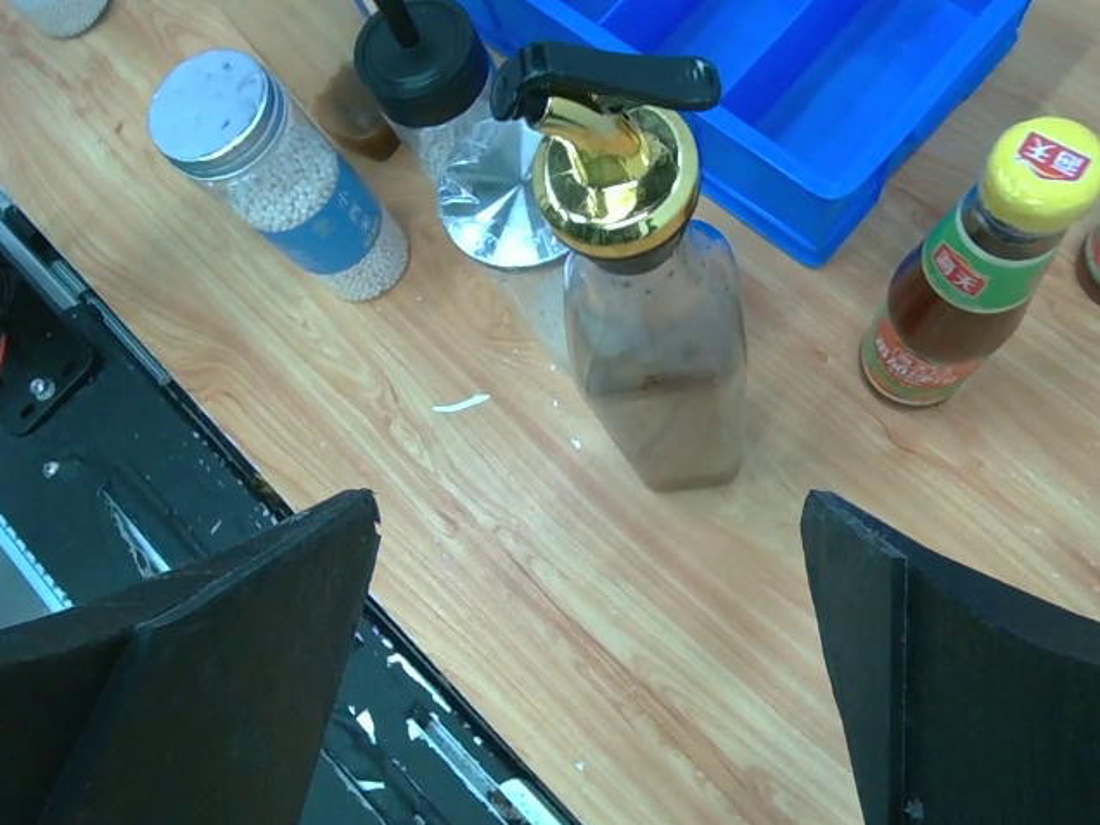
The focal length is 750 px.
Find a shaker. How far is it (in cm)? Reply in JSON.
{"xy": [232, 134], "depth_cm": 31.0}
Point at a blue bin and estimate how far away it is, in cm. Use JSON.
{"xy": [850, 73], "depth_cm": 43.6}
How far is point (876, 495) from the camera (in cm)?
37.9
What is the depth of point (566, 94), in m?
0.124
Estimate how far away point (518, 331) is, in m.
0.431
